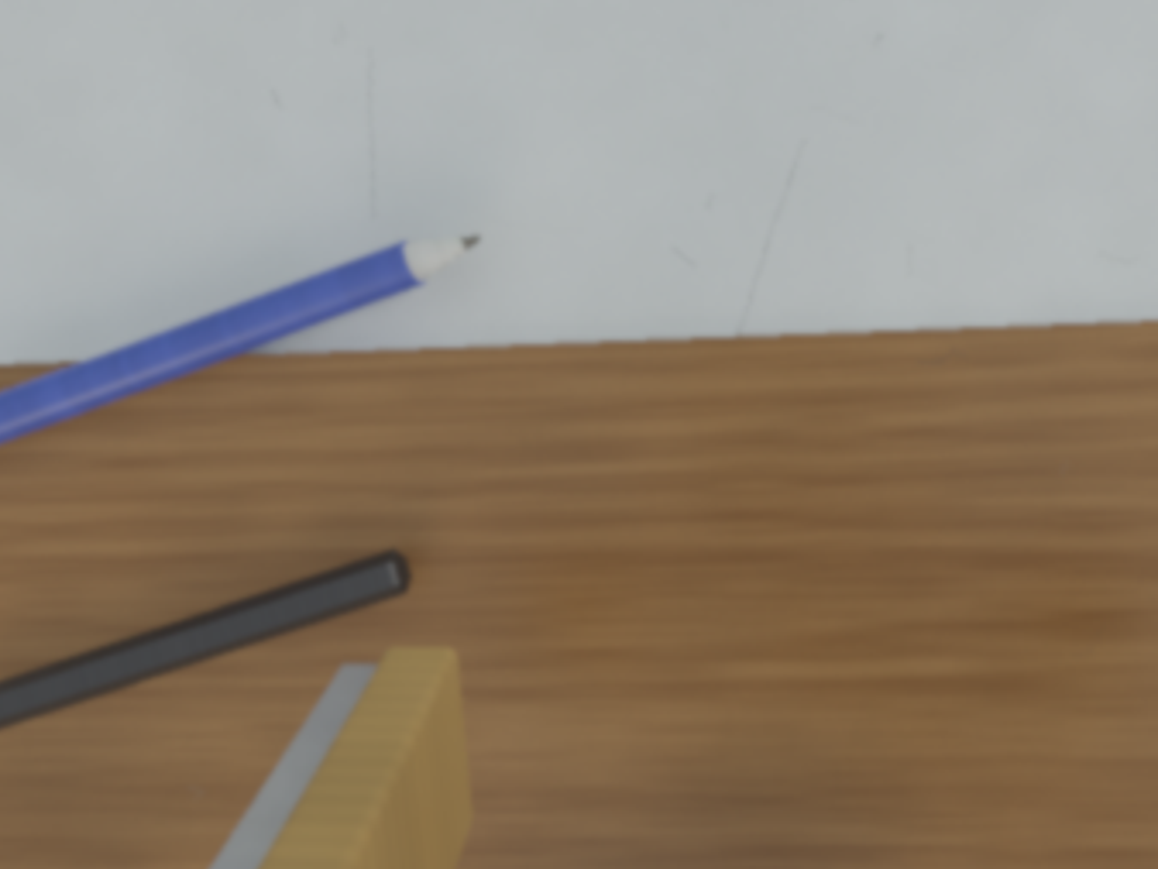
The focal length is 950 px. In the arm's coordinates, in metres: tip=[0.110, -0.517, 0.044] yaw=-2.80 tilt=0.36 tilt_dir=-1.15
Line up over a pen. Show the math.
Pen: pixel (163, 355)
Going straight down, the gripper lands at: (835, 655)
Error right in the picture: about -0.096 m
Error up in the picture: about 0.041 m
Picture right, in the arm's axes = (cos(yaw), sin(yaw)) = (cos(-2.80), sin(-2.80)) = (-0.942, -0.335)
Picture up, in the arm's axes = (-sin(yaw), cos(yaw)) = (0.335, -0.942)
Move = error right * picture right + error up * picture up = -0.096 * (-0.942, -0.335) + 0.041 * (0.335, -0.942) = (0.104, -0.006) m
Goal = tip + move = (0.110, -0.517) + (0.104, -0.006) = (0.214, -0.523) m
Length of the move = sqrt(0.104^2 + (-0.006)^2) = 0.104 m
Lined up before moving (within 0.02 m)? 0.104 >= 0.02, so no
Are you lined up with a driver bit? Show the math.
Driver bit: pixel (180, 644)
Going straight down, the gripper lands at: (835, 655)
Error right in the picture: about -0.091 m
Error up in the picture: about 0.001 m
Picture right, in the arm's axes = (cos(yaw), sin(yaw)) = (cos(-2.80), sin(-2.80)) = (-0.942, -0.335)
Picture up, in the arm's axes = (-sin(yaw), cos(yaw)) = (0.335, -0.942)
Move = error right * picture right + error up * picture up = -0.091 * (-0.942, -0.335) + 0.001 * (0.335, -0.942) = (0.086, 0.030) m
Goal = tip + move = (0.110, -0.517) + (0.086, 0.030) = (0.196, -0.487) m
Length of the move = sqrt(0.086^2 + 0.030^2) = 0.091 m
Lined up (within 0.02 m)? 0.091 >= 0.02, so no
